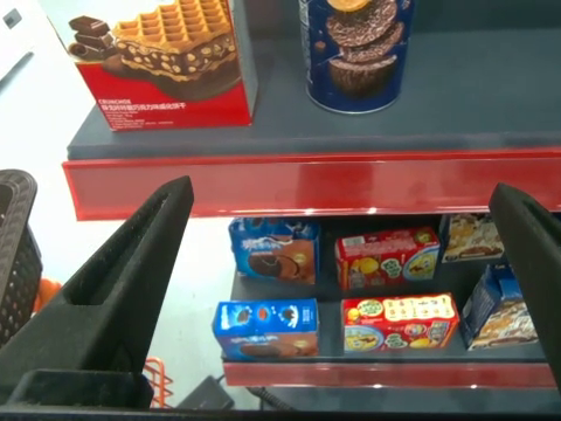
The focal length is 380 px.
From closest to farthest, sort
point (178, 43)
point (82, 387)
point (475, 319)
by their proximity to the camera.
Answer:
point (82, 387) < point (178, 43) < point (475, 319)

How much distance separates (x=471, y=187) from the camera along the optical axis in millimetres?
231

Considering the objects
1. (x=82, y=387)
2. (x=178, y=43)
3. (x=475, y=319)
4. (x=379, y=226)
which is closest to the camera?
(x=82, y=387)

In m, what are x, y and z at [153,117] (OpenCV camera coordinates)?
(-0.082, -0.061, 0.260)

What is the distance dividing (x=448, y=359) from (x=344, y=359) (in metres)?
0.144

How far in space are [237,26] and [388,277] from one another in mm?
454

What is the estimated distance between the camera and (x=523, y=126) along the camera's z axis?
22.4 cm

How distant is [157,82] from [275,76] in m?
0.092

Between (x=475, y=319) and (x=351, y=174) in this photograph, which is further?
(x=475, y=319)

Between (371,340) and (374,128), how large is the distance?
1.175 feet

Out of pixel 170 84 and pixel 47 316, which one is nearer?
pixel 47 316

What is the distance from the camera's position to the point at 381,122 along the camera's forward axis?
0.243 m

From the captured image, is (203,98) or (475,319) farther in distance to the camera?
(475,319)

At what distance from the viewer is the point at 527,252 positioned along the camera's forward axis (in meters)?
0.099

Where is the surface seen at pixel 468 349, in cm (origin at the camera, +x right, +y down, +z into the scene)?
(26.3, 19.4, 51.3)

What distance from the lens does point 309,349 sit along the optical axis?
0.521 metres

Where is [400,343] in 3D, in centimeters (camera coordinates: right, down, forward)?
(16.5, 18.2, 51.2)

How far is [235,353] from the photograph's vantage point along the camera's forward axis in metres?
0.540

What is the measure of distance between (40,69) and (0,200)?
256.3 centimetres

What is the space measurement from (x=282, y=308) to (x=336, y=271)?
145mm

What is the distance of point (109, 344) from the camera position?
79mm

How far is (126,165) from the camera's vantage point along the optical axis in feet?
0.838

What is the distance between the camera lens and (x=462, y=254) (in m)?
0.583
